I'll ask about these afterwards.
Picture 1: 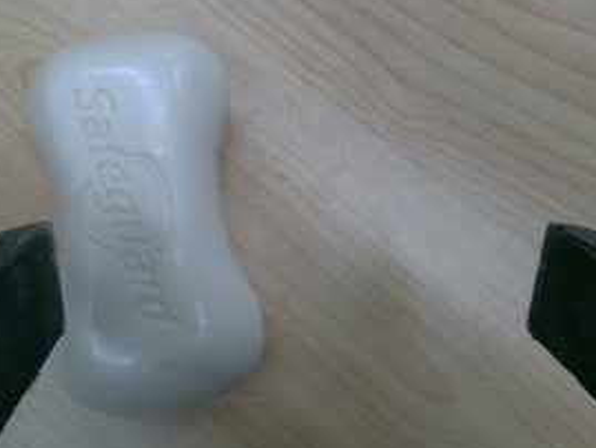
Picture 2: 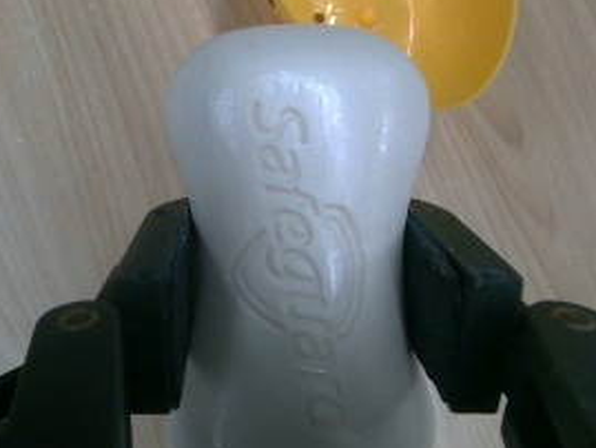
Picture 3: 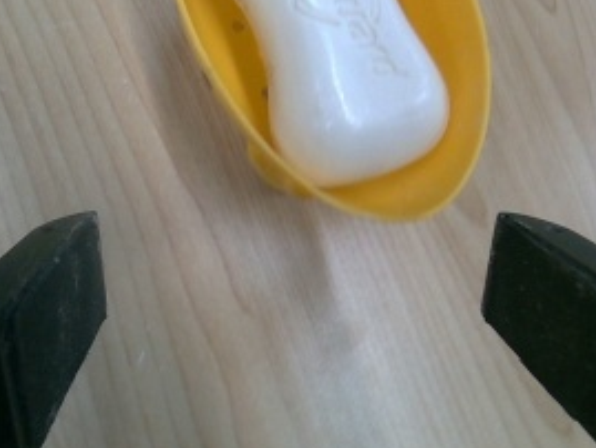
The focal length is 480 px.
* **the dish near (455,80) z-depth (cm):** 13.3
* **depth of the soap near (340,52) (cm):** 12.1
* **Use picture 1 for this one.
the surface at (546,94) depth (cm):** 14.6
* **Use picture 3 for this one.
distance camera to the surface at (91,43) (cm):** 16.5
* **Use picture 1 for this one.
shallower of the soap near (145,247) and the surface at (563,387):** soap near (145,247)
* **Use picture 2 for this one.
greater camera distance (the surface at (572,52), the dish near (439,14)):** surface at (572,52)
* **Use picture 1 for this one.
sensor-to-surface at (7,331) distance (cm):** 6.9
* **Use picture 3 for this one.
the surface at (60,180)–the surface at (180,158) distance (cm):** 4.2
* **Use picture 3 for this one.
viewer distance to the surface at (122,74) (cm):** 16.6
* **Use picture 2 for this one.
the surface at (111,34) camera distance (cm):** 18.8
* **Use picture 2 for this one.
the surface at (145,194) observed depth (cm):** 18.7
